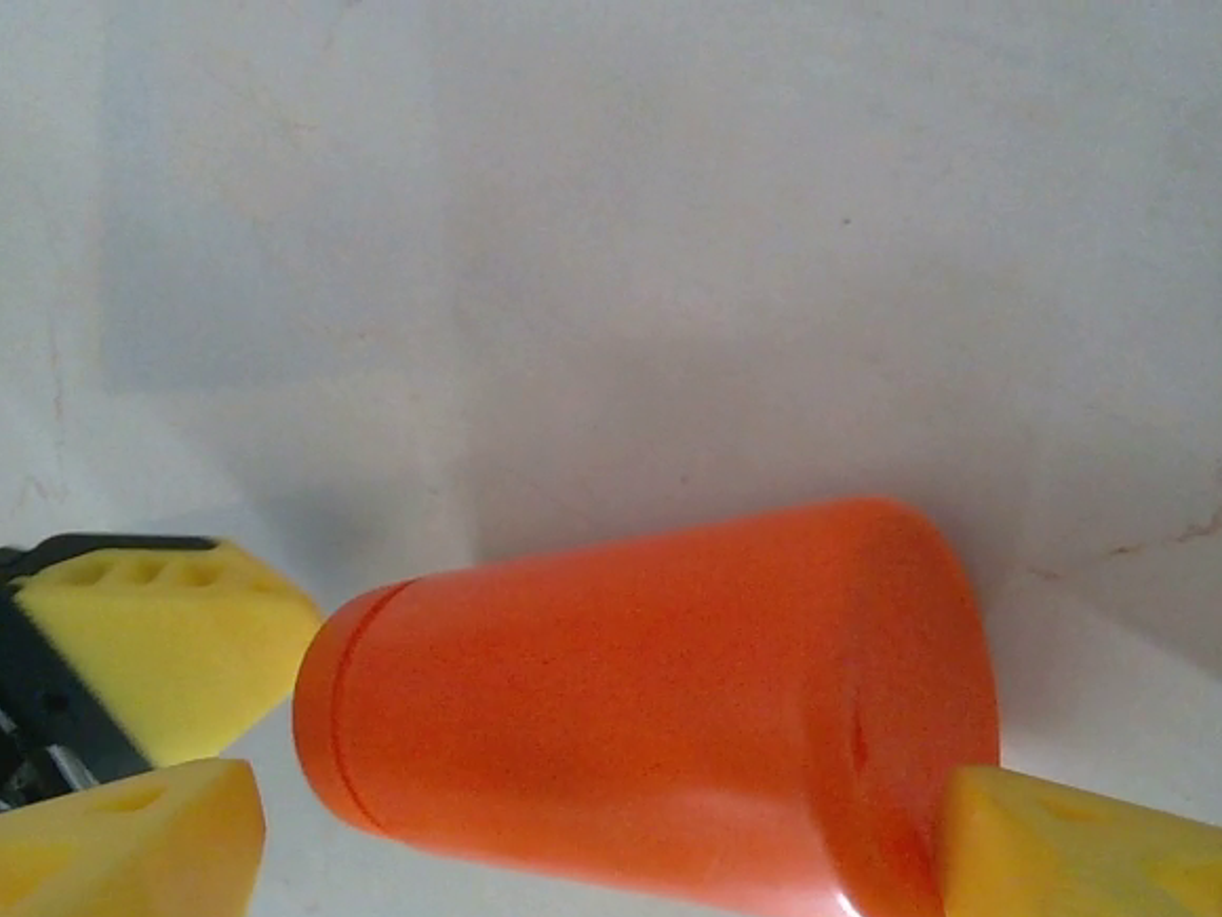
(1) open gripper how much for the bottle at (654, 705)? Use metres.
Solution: It's about 0.047 metres across.
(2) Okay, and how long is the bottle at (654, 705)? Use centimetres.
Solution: Approximately 10.8 centimetres.
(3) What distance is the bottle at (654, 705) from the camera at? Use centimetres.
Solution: Somewhere near 9.6 centimetres.
